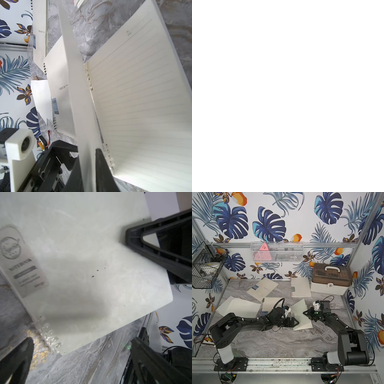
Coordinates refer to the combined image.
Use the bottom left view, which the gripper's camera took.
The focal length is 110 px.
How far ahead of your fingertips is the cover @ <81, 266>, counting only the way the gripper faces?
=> That'd be 4.3 centimeters.
